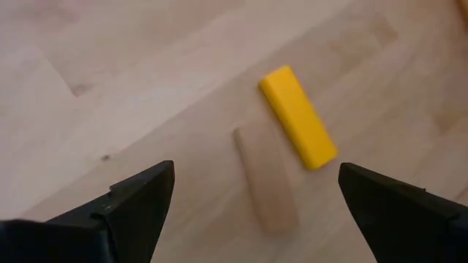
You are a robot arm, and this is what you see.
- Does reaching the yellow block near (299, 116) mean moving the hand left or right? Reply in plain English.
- Right for the yellow block near (299, 116).
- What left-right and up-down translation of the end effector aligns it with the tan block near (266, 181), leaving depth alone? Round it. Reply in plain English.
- Move the gripper 0.01 m right and 0.04 m down.
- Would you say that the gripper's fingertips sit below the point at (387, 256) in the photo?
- No.
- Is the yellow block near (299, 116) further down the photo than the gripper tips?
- No.
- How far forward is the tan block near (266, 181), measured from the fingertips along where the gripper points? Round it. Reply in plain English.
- About 0.06 m.
